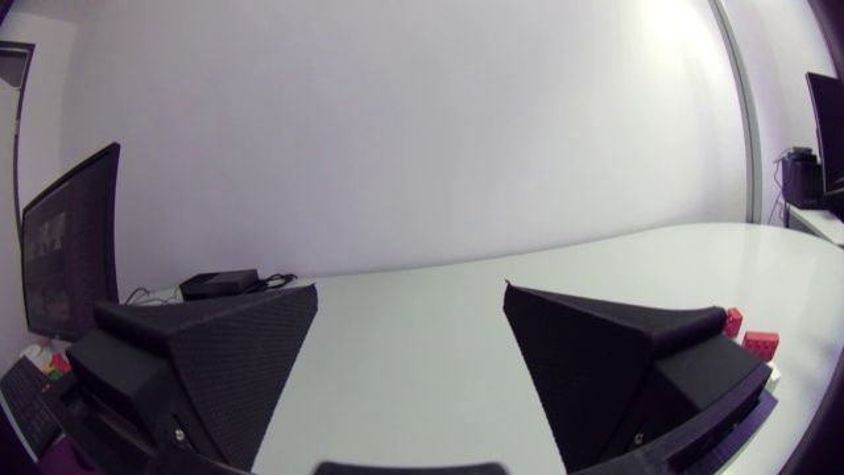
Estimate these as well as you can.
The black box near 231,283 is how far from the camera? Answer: Approximately 0.673 m.
